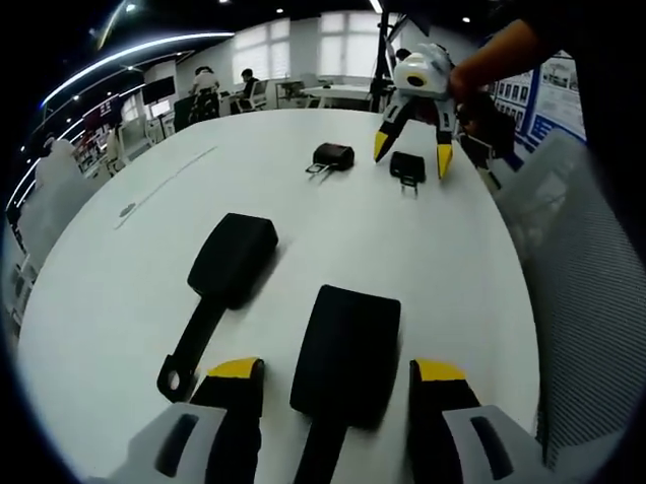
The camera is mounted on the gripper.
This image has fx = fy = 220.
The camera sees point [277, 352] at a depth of 0.123 m.
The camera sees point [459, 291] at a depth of 0.148 m.
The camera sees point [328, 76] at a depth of 3.363 m.
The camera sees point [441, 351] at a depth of 0.116 m.
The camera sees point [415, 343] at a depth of 0.123 m.
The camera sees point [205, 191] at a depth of 0.280 m.
